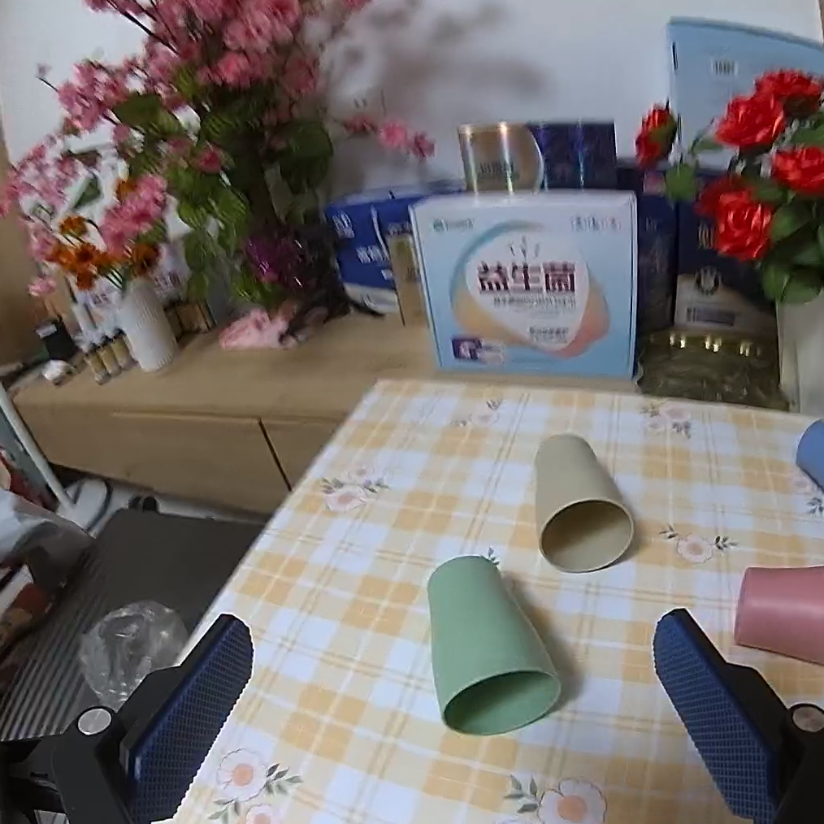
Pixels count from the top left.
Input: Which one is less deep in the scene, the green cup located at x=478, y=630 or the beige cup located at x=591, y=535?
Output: The green cup.
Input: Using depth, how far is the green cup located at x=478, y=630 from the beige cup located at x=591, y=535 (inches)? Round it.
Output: ~6 in.
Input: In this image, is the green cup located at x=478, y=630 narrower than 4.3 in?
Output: Yes.
